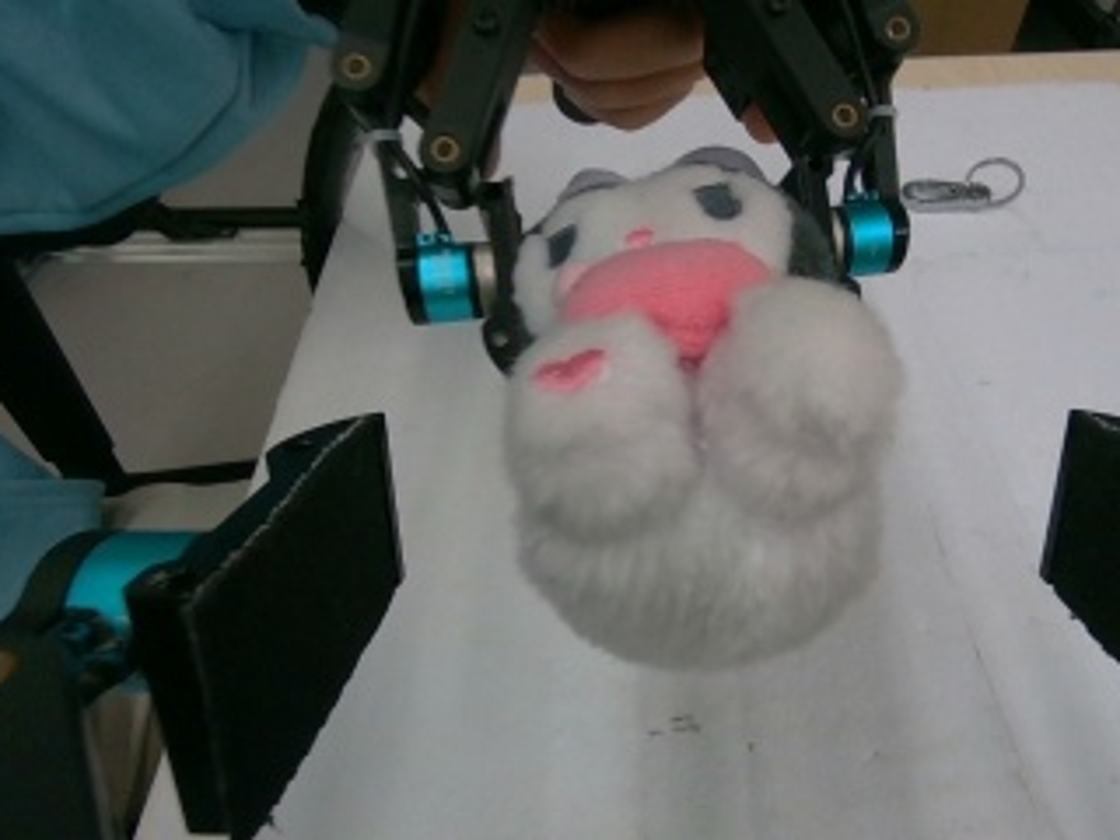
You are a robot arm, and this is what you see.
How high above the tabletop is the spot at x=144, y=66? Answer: Its height is 11.6 centimeters.
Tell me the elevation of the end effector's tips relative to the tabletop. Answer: The tips are 15.3 centimeters up.
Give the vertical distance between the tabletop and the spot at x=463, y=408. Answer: It's 0.0 centimeters up.
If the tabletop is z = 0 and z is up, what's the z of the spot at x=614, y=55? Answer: Its height is 16.2 centimeters.
